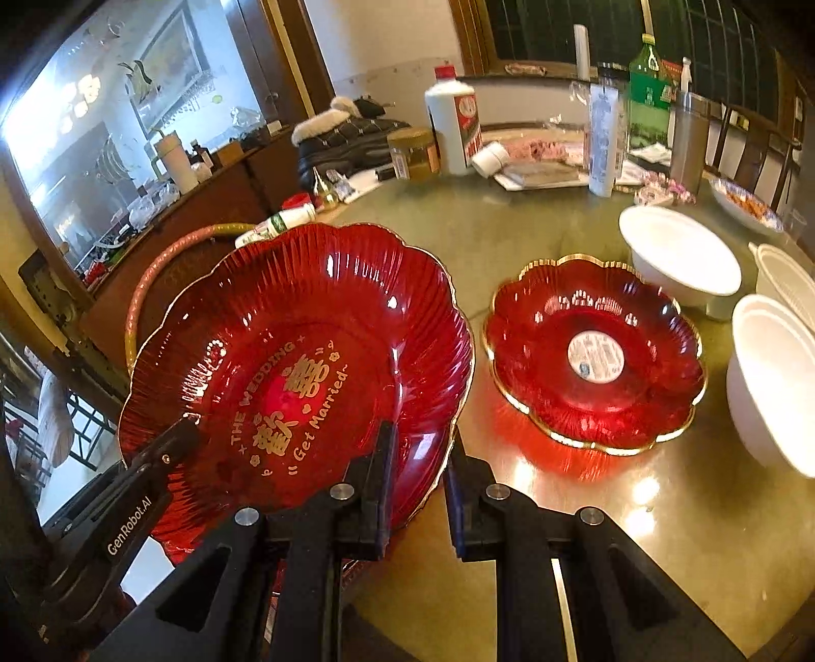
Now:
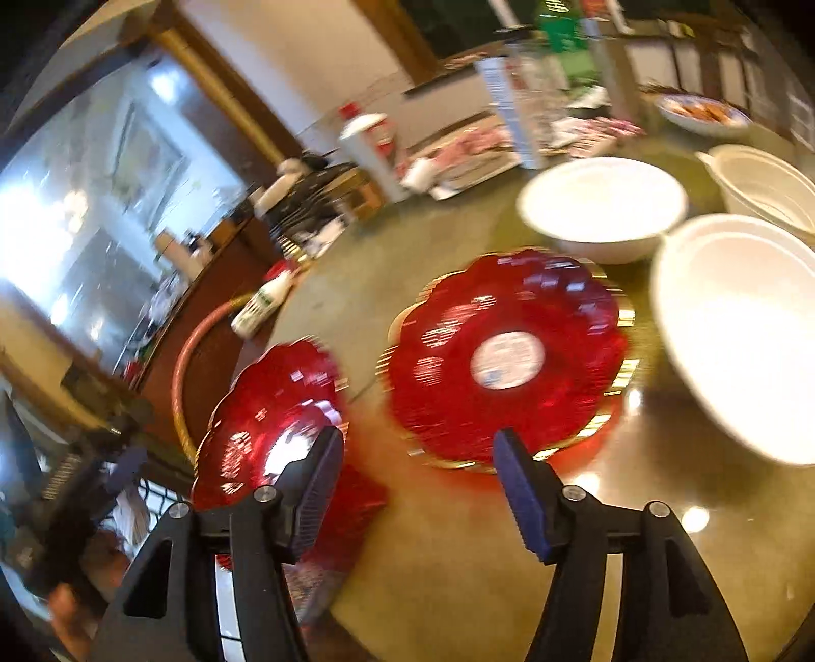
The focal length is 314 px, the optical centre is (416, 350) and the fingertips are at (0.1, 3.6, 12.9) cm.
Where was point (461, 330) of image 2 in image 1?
[558, 315]
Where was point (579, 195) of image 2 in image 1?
[656, 237]
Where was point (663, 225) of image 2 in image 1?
[728, 290]
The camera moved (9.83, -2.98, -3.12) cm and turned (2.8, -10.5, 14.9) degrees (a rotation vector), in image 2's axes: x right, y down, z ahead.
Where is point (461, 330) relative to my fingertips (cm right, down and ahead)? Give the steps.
Match in image 1: (558, 315)
Lens distortion: small
With the camera's turn undone = (558, 315) rotated by (-2.8, 10.5, -14.9) degrees = (619, 281)
Disparity in x = 619 - 461 = 158 px
Pixels from centre = 619 - 416 = 203 px
Depth = (focal length * move right - pixels from centre * move ahead) / disparity = (314 * 9.83 - 203 * (-3.12)) / 158 = (3086.62 - (-633.36)) / 158 = 3719.98 / 158 = 23.5 cm
Right of the camera = (x - centre x) * depth / focal length = (461 - 416) * 23.5 / 314 = 3.4 cm
Down from the camera = (y - centre y) * depth / focal length = (330 - 350) * 23.5 / 314 = -1.5 cm
From the fingertips = (right, down, depth) - fingertips = (3.4, -1.5, 23.5) - (0.1, 3.6, 12.9) = (3.3, -5.1, 10.6) cm
Between the fingers? no
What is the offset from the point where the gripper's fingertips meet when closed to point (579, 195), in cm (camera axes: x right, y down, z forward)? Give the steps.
Match in image 1: (656, 237)
Lens distortion: too large to triangulate
Depth by eye ~ 22.2 cm
Right of the camera ~ 14.3 cm
Down from the camera ~ -13.6 cm
From the fingertips = (right, down, depth) - fingertips = (14.3, -13.6, 22.2) - (0.1, 3.6, 12.9) = (14.2, -17.2, 9.3) cm
Between the fingers? no
